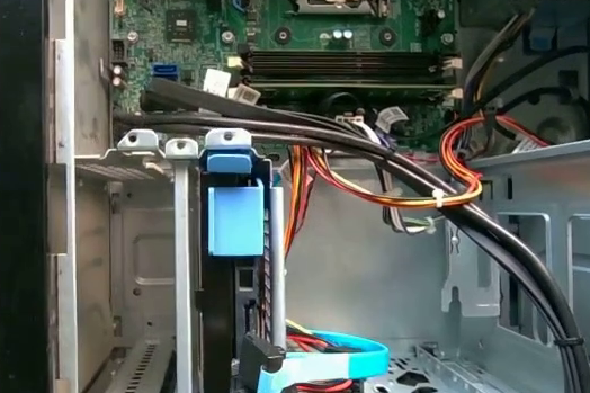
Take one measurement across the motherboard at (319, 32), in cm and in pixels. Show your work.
Physical span ≈ 24.5 cm
Endpoints: (112, 32), (456, 32)
Span in the image = 456 - 112 = 344 px
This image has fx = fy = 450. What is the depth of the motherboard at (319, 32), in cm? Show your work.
Depth = focal length * physical span / span in the image = 450 * 24.5 / 344 = 32.0 cm
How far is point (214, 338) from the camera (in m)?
0.173
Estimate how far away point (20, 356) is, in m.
0.149
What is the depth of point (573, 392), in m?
0.191
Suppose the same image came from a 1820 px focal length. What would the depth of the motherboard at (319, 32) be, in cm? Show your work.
Depth = focal length * physical span / span in the image = 1820 * 24.5 / 344 = 129.6 cm
